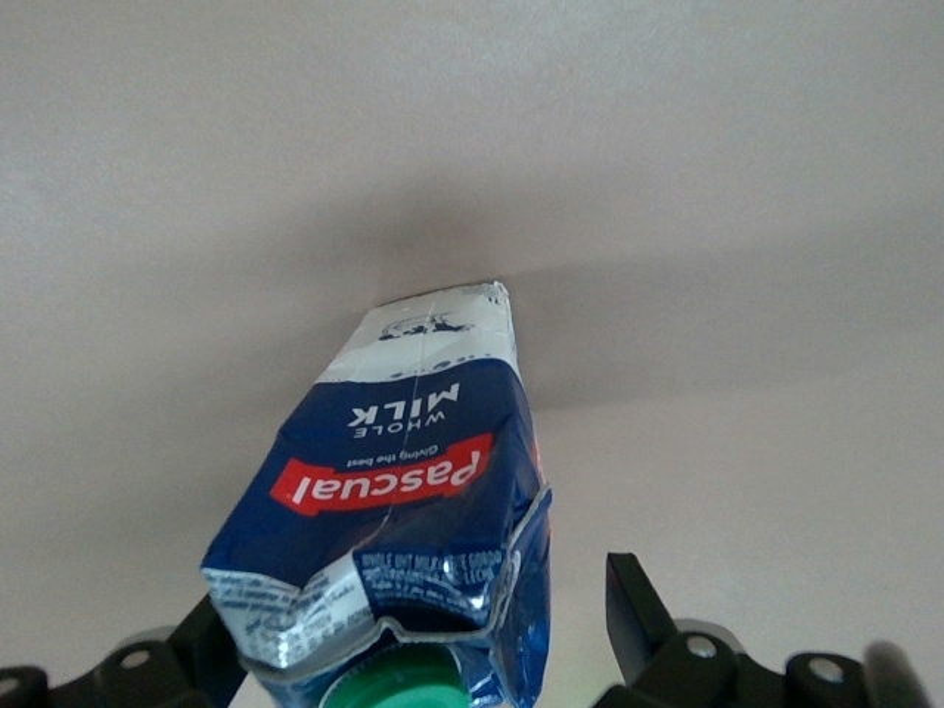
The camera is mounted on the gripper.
Input: Tell me how to nudge the arm so it's aiming right at the milk @ (398, 487). (Unit: inches) Digits only. Positive means right and down.
Output: (-0.3, -1.3)
Input: depth from camera for the milk @ (398, 487)
(Unit: inches) Digits only.
Output: 5.3
